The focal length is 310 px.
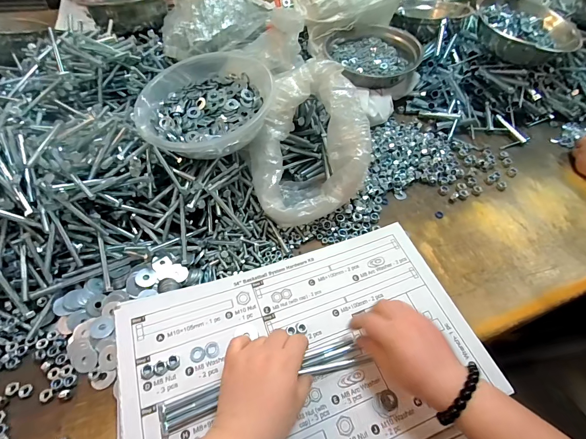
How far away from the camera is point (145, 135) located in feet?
1.342

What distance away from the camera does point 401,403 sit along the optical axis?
337 millimetres

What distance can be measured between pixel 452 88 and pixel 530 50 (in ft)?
0.534

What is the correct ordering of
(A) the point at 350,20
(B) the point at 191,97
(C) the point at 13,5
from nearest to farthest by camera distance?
(B) the point at 191,97 → (A) the point at 350,20 → (C) the point at 13,5

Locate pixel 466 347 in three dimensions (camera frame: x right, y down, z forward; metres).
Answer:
(0.205, 0.152, 0.367)

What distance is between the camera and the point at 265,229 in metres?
0.481

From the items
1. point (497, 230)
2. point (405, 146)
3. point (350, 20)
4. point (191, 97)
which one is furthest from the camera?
point (350, 20)

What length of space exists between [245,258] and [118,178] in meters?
0.201

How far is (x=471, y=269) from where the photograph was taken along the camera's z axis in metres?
0.476

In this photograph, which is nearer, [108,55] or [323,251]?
[323,251]

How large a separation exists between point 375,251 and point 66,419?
41.5 cm

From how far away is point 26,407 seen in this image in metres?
0.342

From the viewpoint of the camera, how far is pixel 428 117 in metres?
0.704

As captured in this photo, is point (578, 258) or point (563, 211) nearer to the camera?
point (578, 258)

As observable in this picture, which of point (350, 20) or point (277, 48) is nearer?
point (277, 48)

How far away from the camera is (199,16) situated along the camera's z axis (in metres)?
0.601

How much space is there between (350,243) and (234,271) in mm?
171

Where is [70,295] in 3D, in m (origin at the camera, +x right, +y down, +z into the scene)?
(-0.287, 0.098, 0.400)

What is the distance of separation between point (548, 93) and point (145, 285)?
918mm

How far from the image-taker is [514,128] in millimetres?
681

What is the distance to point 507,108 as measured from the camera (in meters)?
0.690

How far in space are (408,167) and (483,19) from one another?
38.7 centimetres

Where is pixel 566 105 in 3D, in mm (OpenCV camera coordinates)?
(630, -263, 717)
